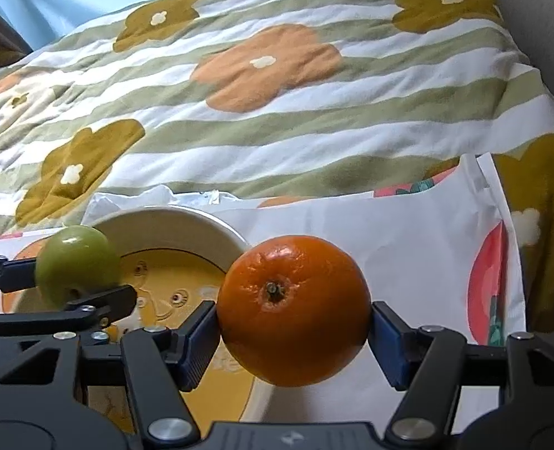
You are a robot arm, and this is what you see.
Check whether the distance from the camera to pixel (262, 103) is below 1000 mm. Write 1 for yes and 0 for no. -> 1
What distance is pixel (523, 387) from the camera at? Tell me briefly. -> 64 mm from the camera.
Between pixel (422, 117) and pixel (93, 51), how far is it? Tell me briefly. -> Straight line: 919 mm.
What's the depth to pixel (422, 117)? Tell me briefly. -> Around 549 mm.
Based on this photo, what's the distance between pixel (523, 387) and pixel (434, 297)? Tell me briefly. -> Roughly 162 mm.
Pixel (434, 297) or pixel (93, 51): which one is farther away from the camera? Tell me briefly. -> Farther: pixel (93, 51)
